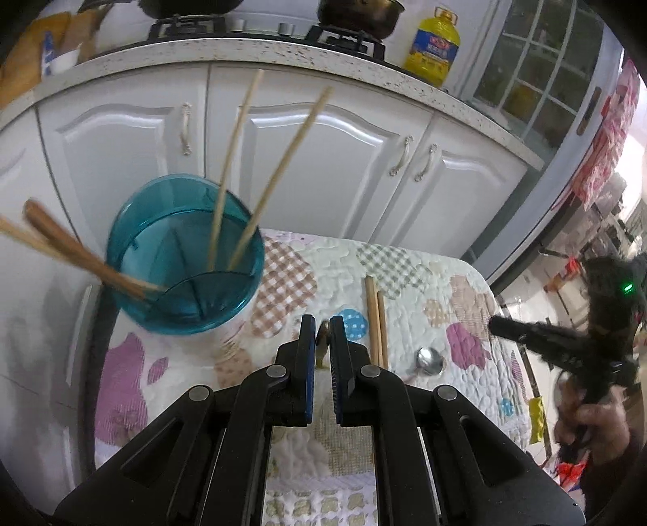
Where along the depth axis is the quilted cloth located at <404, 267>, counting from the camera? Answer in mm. It's about 372 mm away.
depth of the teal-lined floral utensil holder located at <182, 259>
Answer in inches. Its depth is about 7.9 in.
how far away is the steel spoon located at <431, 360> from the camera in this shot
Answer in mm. 279 mm or so.
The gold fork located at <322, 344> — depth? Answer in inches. That's 4.7 in.
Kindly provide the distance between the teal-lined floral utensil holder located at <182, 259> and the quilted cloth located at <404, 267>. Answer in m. About 0.308 m, straight-line.
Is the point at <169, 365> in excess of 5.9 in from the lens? yes
